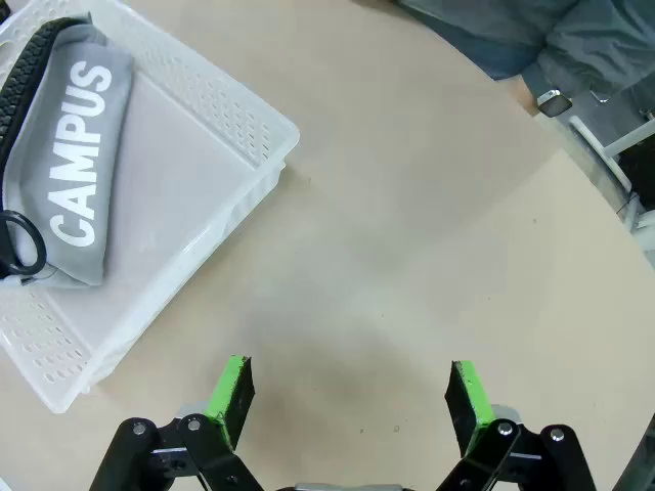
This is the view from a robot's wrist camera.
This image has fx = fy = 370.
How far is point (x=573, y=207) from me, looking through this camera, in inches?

About 12.0in.

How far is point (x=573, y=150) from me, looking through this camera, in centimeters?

About 128.3cm.

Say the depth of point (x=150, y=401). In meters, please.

About 0.230m.

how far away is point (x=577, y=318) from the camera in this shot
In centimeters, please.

About 28.5cm.

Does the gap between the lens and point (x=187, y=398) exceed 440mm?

Nope.

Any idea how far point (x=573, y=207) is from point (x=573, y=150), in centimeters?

About 131.8cm.

